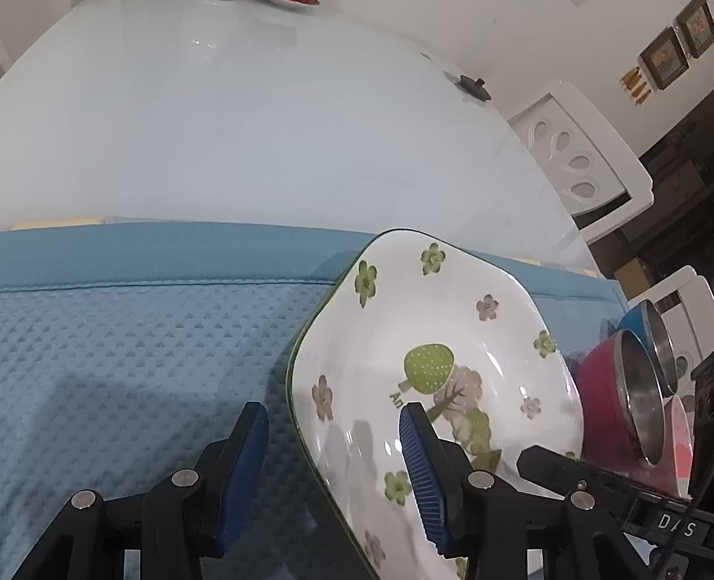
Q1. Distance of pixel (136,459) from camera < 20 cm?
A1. yes

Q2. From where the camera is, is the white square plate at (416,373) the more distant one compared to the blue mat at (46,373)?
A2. yes

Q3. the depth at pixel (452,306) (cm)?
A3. 18.8 cm

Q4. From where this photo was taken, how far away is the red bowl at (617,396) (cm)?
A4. 18.2 cm

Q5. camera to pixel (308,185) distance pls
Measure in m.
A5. 0.226 m

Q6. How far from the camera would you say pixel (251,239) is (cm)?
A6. 17.3 cm

